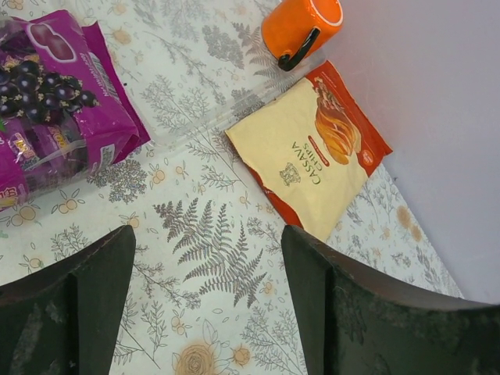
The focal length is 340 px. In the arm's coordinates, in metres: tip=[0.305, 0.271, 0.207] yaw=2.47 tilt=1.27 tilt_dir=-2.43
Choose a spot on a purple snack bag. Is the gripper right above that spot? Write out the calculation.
Purple snack bag: at (5, 105)
Spot straight below the gripper: (103, 274)
Error right in the image ≈ -0.097 m
Error up in the image ≈ 0.102 m
Image right, in the arm's axes = (cos(yaw), sin(yaw)) = (cos(2.47), sin(2.47)) = (-0.783, 0.622)
Image up, in the arm's axes = (-sin(yaw), cos(yaw)) = (-0.622, -0.783)
Move = error right * image right + error up * image up = -0.097 * (-0.783, 0.622) + 0.102 * (-0.622, -0.783) = (0.013, -0.140) m
New position = tip + move = (0.305, 0.271) + (0.013, -0.140) = (0.318, 0.131) m
Distance to move = sqrt(0.013^2 + (-0.140)^2) = 0.141 m
Lined up (within 0.02 m)? 0.141 >= 0.02, so no
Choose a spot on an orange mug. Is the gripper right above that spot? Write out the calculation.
Orange mug: at (301, 23)
Spot straight below the gripper: (103, 274)
Error right in the image ≈ 0.211 m
Error up in the image ≈ 0.334 m
Image right, in the arm's axes = (cos(yaw), sin(yaw)) = (cos(2.47), sin(2.47)) = (-0.783, 0.622)
Image up, in the arm's axes = (-sin(yaw), cos(yaw)) = (-0.622, -0.783)
Move = error right * image right + error up * image up = 0.211 * (-0.783, 0.622) + 0.334 * (-0.622, -0.783) = (-0.373, -0.130) m
New position = tip + move = (0.305, 0.271) + (-0.373, -0.130) = (-0.068, 0.141) m
Distance to move = sqrt((-0.373)^2 + (-0.130)^2) = 0.395 m
Lined up (within 0.02 m)? 0.395 >= 0.02, so no
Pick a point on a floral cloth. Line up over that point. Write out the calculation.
Floral cloth: at (209, 322)
Spot straight below the gripper: (103, 274)
Error right in the image ≈ 0.114 m
Error up in the image ≈ -0.042 m
Image right, in the arm's axes = (cos(yaw), sin(yaw)) = (cos(2.47), sin(2.47)) = (-0.783, 0.622)
Image up, in the arm's axes = (-sin(yaw), cos(yaw)) = (-0.622, -0.783)
Move = error right * image right + error up * image up = 0.114 * (-0.783, 0.622) + (-0.042) * (-0.622, -0.783) = (-0.063, 0.104) m
New position = tip + move = (0.305, 0.271) + (-0.063, 0.104) = (0.242, 0.375) m
Distance to move = sqrt((-0.063)^2 + 0.104^2) = 0.122 m
Lined up before moving (within 0.02 m)? 0.122 >= 0.02, so no
